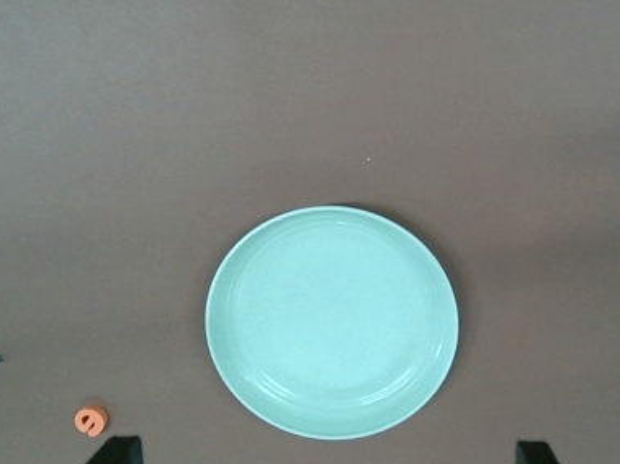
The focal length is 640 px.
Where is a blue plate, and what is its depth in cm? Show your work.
Location: (334, 324)
Endpoints: (206, 322), (457, 322)
Size in pixels = 457 − 206 = 251 px
True size ≈ 19.7 cm
Depth = focal length × true size ÷ size in pixels = 640 × 19.7 ÷ 251 = 50.2 cm
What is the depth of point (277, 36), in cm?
46.4
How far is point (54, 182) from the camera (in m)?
0.497
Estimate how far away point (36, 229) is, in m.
0.508
